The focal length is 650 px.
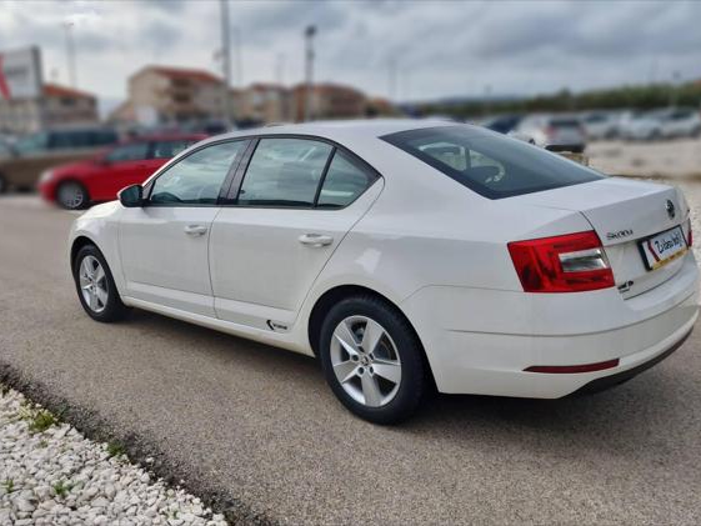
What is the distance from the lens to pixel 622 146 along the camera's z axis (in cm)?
3094

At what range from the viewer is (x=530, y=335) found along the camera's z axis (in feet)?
9.17

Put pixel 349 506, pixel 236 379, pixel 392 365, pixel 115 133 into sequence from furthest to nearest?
pixel 115 133, pixel 236 379, pixel 392 365, pixel 349 506

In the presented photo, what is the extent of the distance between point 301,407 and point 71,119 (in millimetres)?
80831

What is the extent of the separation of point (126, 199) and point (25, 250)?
15.5ft

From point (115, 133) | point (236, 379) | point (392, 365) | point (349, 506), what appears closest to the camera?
point (349, 506)

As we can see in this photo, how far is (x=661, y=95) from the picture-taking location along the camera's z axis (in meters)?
65.4

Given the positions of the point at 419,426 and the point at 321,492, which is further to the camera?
the point at 419,426

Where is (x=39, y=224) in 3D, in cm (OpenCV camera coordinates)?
(-535, -67, 1091)

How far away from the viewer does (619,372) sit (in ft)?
9.50

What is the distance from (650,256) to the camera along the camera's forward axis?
3.04 meters

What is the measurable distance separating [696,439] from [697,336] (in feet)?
5.60

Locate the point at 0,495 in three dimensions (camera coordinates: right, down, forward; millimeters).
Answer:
(-1479, 982, 2671)

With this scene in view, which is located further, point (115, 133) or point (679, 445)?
point (115, 133)

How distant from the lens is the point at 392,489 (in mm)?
2802

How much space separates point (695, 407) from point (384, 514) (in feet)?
6.72

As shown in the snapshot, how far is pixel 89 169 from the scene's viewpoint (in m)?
12.4

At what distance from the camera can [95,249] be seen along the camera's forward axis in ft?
16.2

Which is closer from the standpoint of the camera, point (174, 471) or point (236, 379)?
point (174, 471)

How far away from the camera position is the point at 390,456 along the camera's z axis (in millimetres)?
3066

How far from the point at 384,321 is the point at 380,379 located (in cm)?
36

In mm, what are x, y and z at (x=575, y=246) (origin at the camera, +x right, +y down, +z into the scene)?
(937, -68, 2751)

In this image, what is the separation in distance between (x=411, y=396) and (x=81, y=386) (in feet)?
6.64
